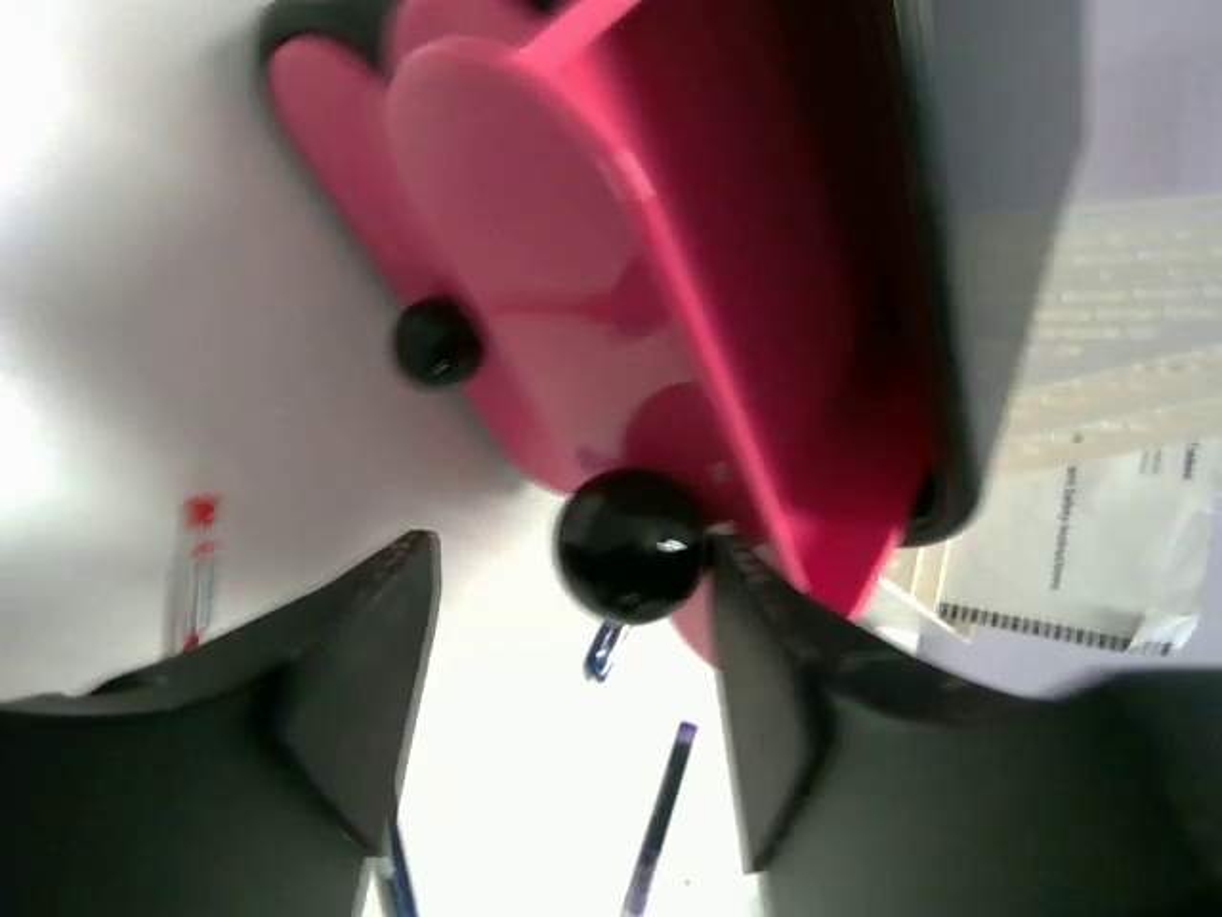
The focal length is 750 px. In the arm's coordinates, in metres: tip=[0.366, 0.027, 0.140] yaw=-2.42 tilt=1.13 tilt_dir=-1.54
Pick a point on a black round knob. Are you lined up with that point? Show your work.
Black round knob: at (631, 530)
Where the gripper would land if lowered straight down: (569, 550)
Error right in the image ≈ -0.001 m
Error up in the image ≈ 0.006 m
Image right, in the arm's axes = (cos(yaw), sin(yaw)) = (cos(-2.42), sin(-2.42)) = (-0.751, -0.661)
Image up, in the arm's axes = (-sin(yaw), cos(yaw)) = (0.661, -0.751)
Move = error right · image right + error up · image up = -0.001 · (-0.751, -0.661) + 0.006 · (0.661, -0.751) = (0.005, -0.004) m
New position = tip + move = (0.366, 0.027) + (0.005, -0.004) = (0.371, 0.023) m
Distance to move = √(0.005² + (-0.004)²) = 0.006 m
Lined up (within 0.02 m)? 0.006 < 0.02, so yes
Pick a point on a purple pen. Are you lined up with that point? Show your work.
Purple pen: at (673, 778)
Where the gripper would land if lowered straight down: (569, 550)
Error right in the image ≈ 0.258 m
Error up in the image ≈ -0.207 m
Image right, in the arm's axes = (cos(yaw), sin(yaw)) = (cos(-2.42), sin(-2.42)) = (-0.751, -0.661)
Image up, in the arm's axes = (-sin(yaw), cos(yaw)) = (0.661, -0.751)
Move = error right · image right + error up · image up = 0.258 · (-0.751, -0.661) + (-0.207) · (0.661, -0.751) = (-0.331, -0.015) m
New position = tip + move = (0.366, 0.027) + (-0.331, -0.015) = (0.035, 0.012) m
Distance to move = √((-0.331)² + (-0.015)²) = 0.331 m
Lined up (within 0.02 m)? 0.331 ≥ 0.02, so no
